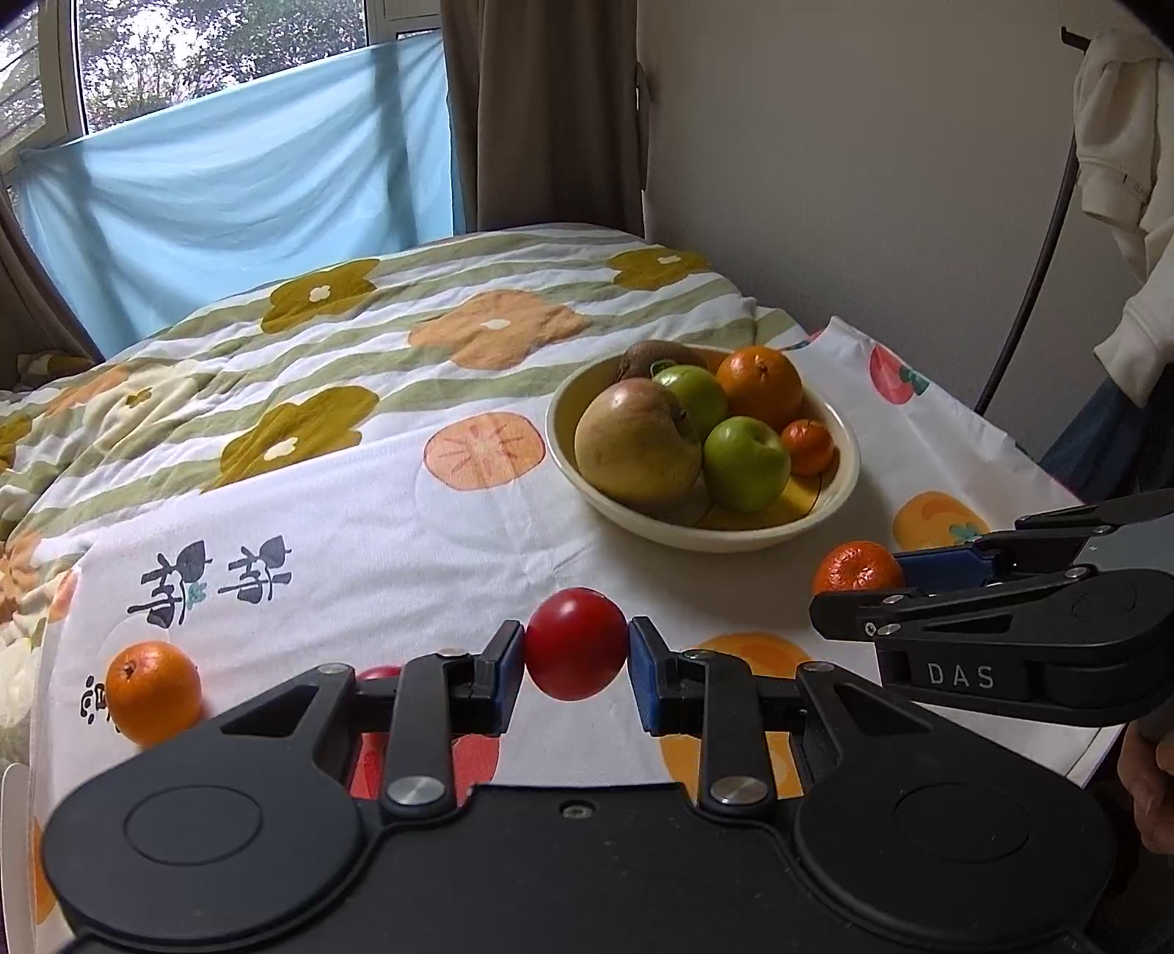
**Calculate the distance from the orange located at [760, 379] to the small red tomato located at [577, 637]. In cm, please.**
About 25.8 centimetres.

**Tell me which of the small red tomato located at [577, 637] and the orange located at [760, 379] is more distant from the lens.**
The orange.

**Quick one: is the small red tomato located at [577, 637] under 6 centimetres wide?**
Yes.

